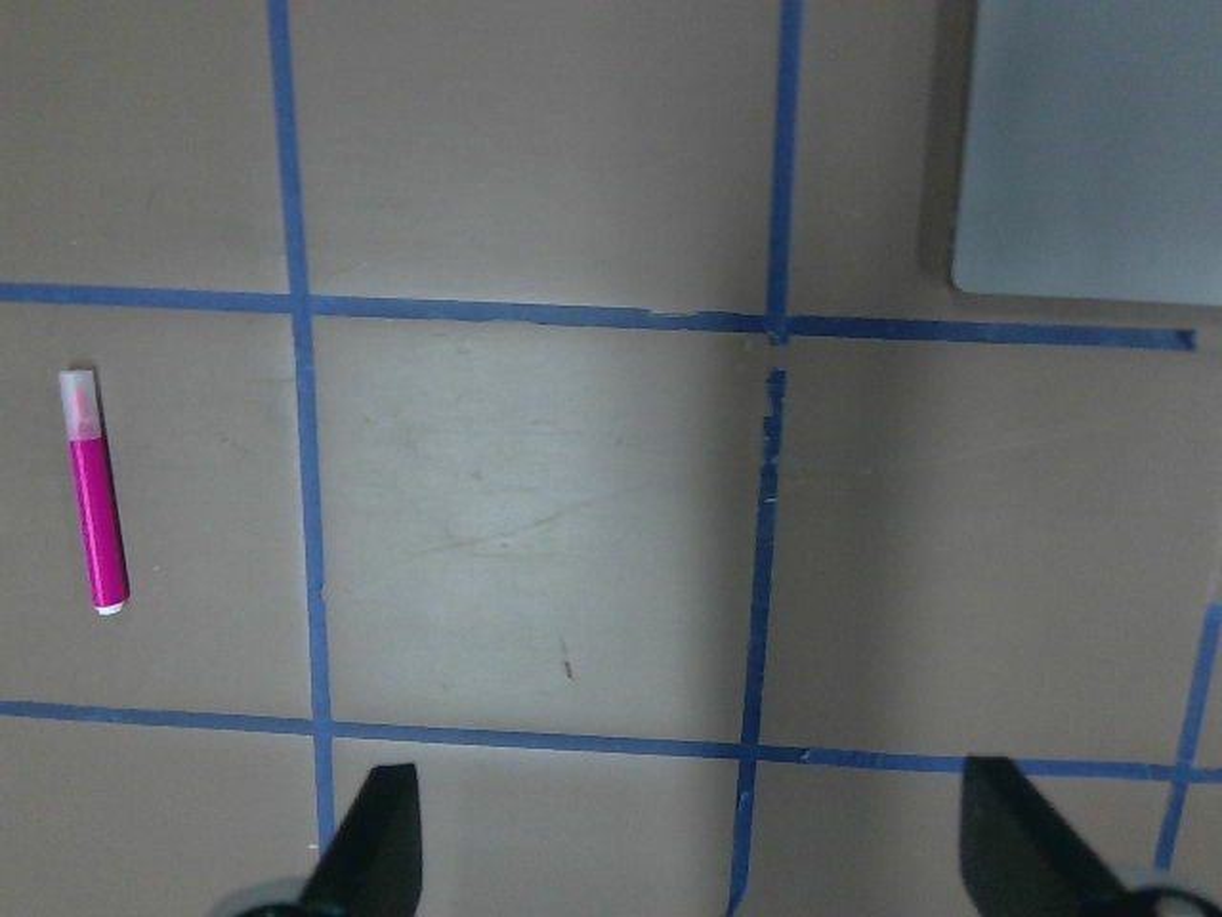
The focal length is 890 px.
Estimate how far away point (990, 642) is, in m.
0.474
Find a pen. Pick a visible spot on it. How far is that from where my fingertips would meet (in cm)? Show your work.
Where the fingertips would meet: pixel (684, 779), depth: about 16.0 cm
Pen: pixel (92, 493), depth: about 44.8 cm
Ahead = object depth - fingertip depth = 44.8 - 16.0 = 28.8 cm
Right of the fingertips: about -27.8 cm
Down from the fingertips: about -4.1 cm
Distance = sqrt(ahead^2 + right^2 + down^2) = sqrt(28.8^2 + (-27.8)^2 + (-4.1)^2) = 40.2 cm
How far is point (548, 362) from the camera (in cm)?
43.3
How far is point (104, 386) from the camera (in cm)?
44.0
